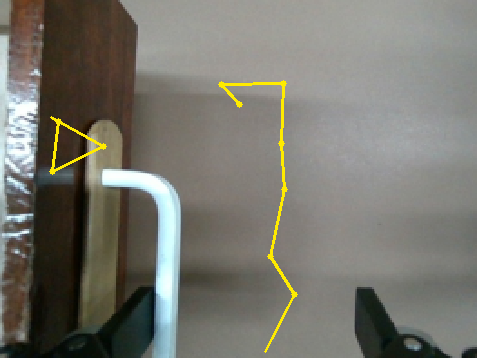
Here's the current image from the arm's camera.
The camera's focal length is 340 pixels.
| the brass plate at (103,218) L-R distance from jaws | 6.8cm to the left |
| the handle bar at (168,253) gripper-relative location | 3.6cm to the left; 3.3cm up; 2.0cm back |
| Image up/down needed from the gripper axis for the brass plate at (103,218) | up |
